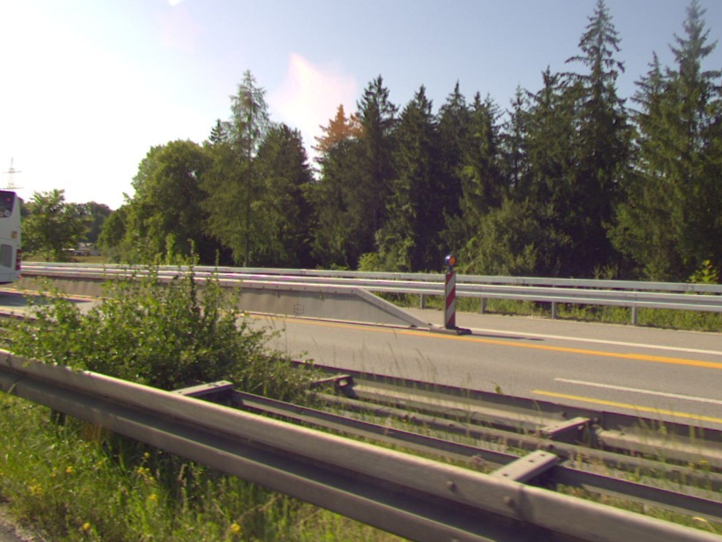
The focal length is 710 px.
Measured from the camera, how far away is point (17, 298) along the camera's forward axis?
79.1 ft

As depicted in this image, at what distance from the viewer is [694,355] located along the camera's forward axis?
427 inches

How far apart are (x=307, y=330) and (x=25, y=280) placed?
1228cm

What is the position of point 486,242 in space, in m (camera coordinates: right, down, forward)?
(7.99, -1.77, 44.69)

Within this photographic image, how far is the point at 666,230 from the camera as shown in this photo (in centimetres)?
3826

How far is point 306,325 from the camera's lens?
15648mm

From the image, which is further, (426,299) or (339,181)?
(339,181)

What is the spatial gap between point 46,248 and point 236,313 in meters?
8.21

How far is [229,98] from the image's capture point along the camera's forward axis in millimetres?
32670

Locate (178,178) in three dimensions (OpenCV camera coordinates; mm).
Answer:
(-20067, -9908, 78659)

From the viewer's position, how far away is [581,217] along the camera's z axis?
44.1 m

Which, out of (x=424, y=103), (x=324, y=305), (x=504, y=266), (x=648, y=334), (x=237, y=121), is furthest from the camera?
(x=424, y=103)

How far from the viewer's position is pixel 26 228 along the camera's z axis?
22258 millimetres

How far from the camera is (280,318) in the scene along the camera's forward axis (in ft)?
56.6

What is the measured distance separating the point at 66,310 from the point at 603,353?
48.1 ft

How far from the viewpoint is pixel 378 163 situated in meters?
78.0

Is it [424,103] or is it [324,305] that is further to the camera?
[424,103]

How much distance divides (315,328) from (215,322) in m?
2.74

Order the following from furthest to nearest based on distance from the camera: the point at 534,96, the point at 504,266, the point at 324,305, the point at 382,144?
the point at 382,144, the point at 534,96, the point at 504,266, the point at 324,305

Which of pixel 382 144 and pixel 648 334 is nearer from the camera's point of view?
pixel 648 334

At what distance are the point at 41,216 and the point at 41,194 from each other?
65 cm

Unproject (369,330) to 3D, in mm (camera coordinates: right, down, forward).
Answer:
(194, 1163, 14502)

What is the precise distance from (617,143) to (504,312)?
106 ft
